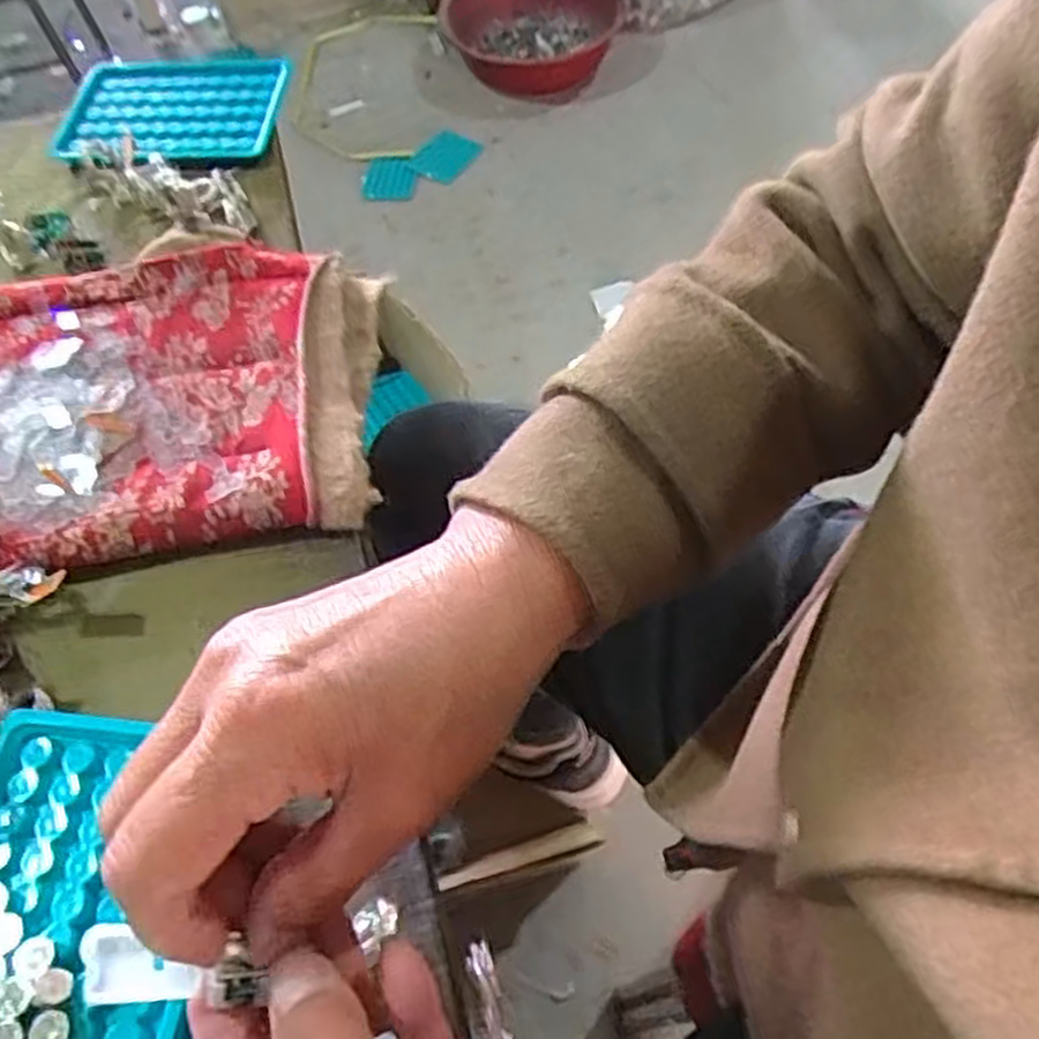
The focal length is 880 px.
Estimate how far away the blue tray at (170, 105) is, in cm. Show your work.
Opposite edges: (66, 113), (278, 111)
True size ≈ 13.0 cm
Size in the image = sqrt((278 - 66)^2 + (113 - 111)^2) = 212 px
Distance from the camera = focal length * true size / size in the image = 880 * 13.0 / 212 = 54.0 cm
